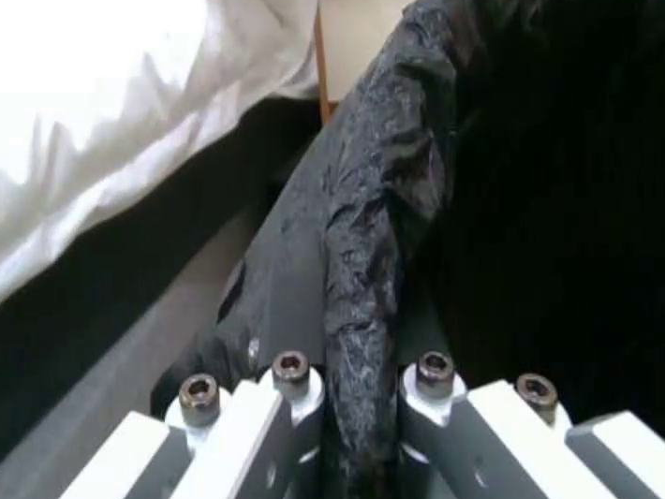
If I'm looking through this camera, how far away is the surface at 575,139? 190 millimetres
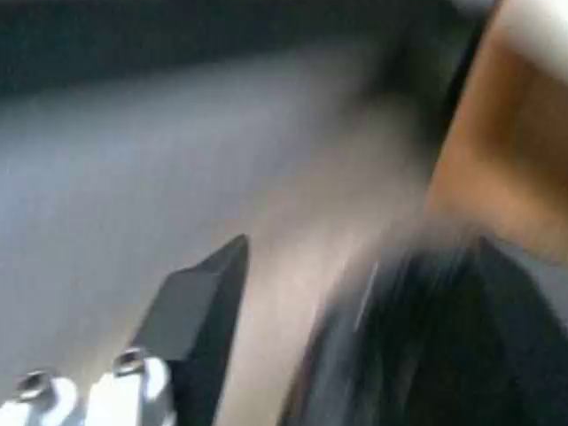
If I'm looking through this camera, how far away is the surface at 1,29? 261 millimetres
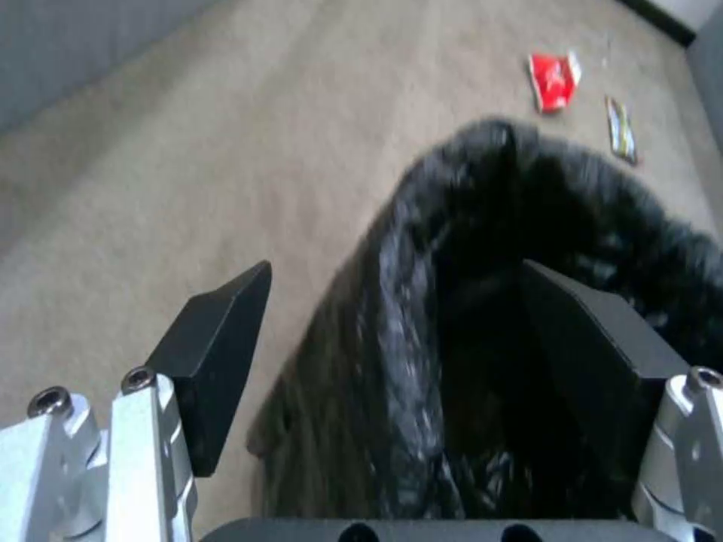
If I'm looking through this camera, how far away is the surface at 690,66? 1350 millimetres
